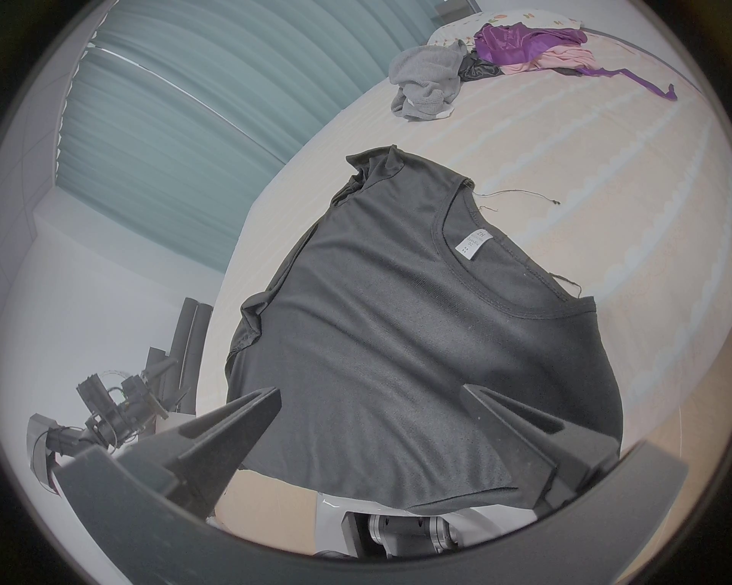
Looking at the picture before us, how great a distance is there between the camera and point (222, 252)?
6.443ft

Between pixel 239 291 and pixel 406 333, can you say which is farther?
pixel 239 291

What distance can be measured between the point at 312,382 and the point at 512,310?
225 millimetres

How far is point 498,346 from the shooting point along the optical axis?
12.3 cm

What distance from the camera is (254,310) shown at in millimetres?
397

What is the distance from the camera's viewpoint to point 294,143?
3.997 ft

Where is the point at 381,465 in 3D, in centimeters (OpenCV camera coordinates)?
(1.4, 15.4, 14.0)

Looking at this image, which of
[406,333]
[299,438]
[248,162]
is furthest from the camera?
[248,162]

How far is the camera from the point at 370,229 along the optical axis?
26.5 centimetres

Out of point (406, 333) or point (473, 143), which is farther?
point (473, 143)

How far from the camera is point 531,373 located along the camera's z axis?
101 mm

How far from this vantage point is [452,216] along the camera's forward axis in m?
0.19

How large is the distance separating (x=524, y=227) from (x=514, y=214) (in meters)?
0.02

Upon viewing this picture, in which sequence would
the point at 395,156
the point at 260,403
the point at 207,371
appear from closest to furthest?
the point at 260,403
the point at 395,156
the point at 207,371

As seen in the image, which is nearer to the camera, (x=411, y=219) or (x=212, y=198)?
(x=411, y=219)

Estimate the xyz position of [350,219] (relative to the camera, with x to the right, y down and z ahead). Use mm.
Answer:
(-23, -116, 303)

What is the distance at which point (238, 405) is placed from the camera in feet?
0.21

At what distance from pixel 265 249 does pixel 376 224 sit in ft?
1.41

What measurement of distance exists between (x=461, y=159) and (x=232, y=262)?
103.5cm

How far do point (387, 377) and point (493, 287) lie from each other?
119 millimetres

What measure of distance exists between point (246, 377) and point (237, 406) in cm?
36.0

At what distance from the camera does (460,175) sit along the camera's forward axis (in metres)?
0.20

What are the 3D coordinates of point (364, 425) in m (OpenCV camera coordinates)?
(-0.001, 0.125, 0.165)
